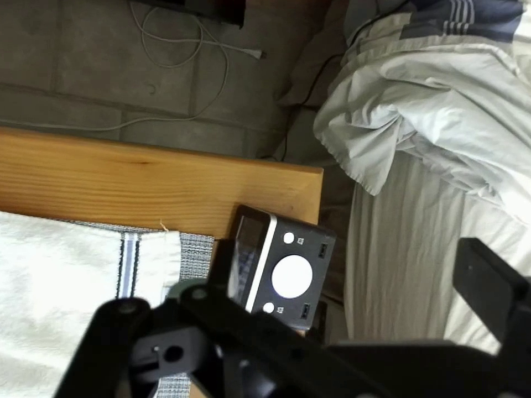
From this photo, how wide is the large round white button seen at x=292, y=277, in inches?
About 1.6 in.
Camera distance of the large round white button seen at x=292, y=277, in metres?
0.363 m.
